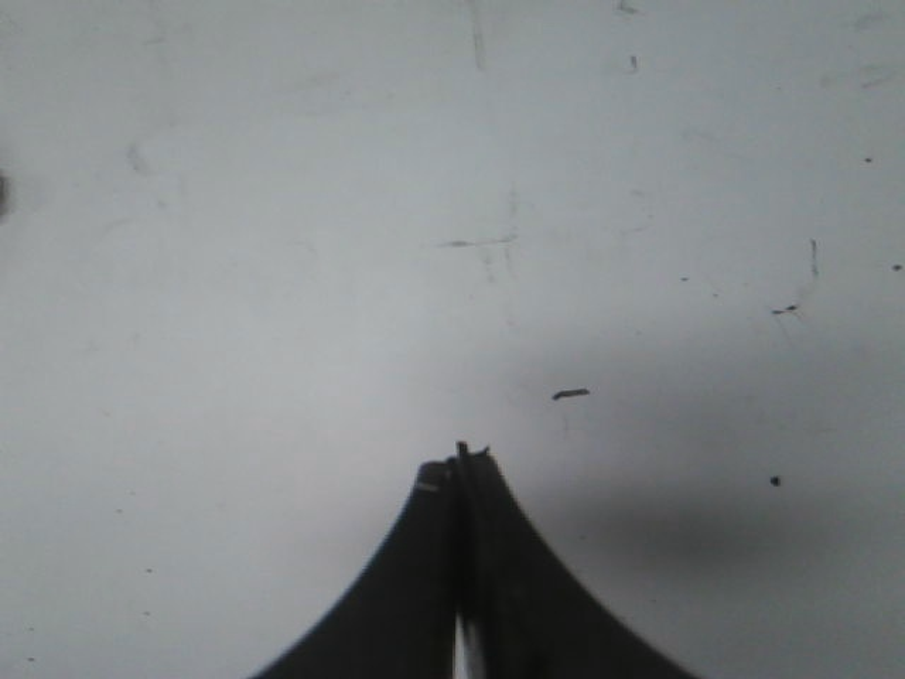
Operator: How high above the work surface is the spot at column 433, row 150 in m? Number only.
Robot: 0.000
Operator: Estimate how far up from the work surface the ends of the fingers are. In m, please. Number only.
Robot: 0.183
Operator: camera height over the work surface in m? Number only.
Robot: 0.302
